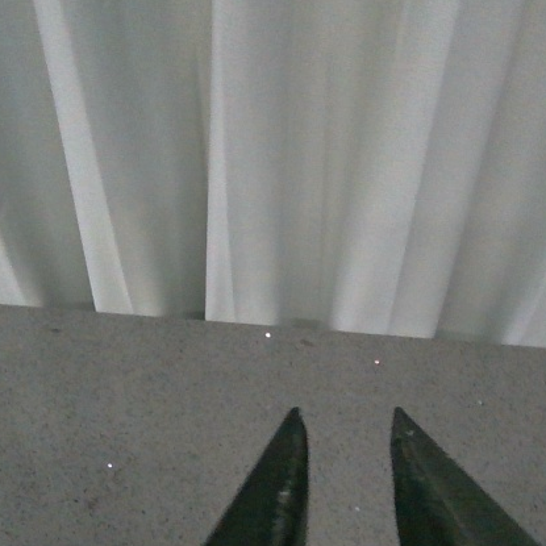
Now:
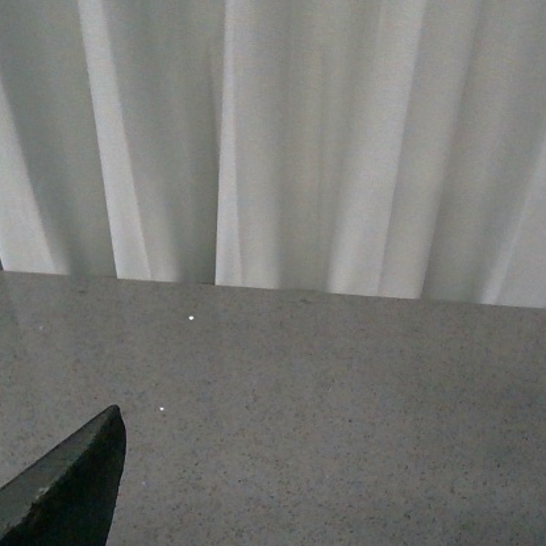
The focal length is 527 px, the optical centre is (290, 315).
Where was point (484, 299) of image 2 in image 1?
[506, 340]
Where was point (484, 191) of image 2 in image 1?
[513, 222]
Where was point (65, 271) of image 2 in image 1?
[36, 303]
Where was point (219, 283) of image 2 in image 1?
[209, 318]
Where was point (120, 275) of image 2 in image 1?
[98, 308]
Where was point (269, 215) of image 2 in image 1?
[265, 248]
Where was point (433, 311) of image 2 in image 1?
[450, 354]
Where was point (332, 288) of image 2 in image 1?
[336, 326]
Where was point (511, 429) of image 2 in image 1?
[545, 519]
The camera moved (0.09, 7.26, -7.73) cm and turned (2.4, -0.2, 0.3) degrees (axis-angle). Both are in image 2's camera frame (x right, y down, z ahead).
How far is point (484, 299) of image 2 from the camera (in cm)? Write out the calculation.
Same point in image 1: (506, 340)
Lens distortion: small
Corrected for the turn = (506, 340) rotated by (-2.4, 0.2, -0.3) degrees = (509, 361)
Disparity in y = 361 − 299 = 62 px
Pixels from centre = 361 − 315 = 46 px
Depth = (focal length × move down − pixels from centre × move ahead) / disparity = (527 × 7.26 − 46 × (-7.73)) / 62 = (3826.02 − (-355.58)) / 62 = 4181.6 / 62 = 67.4 cm
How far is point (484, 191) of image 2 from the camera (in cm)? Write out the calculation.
Same point in image 1: (513, 222)
Lens distortion: small
Corrected for the turn = (513, 222) rotated by (-2.4, 0.2, -0.3) degrees = (513, 243)
Disparity in y = 243 − 191 = 52 px
Pixels from centre = 243 − 315 = -72 px
Depth = (focal length × move down − pixels from centre × move ahead) / disparity = (527 × 7.26 − (-72) × (-7.73)) / 52 = (3826.02 − 556.56) / 52 = 3269.46 / 52 = 62.9 cm
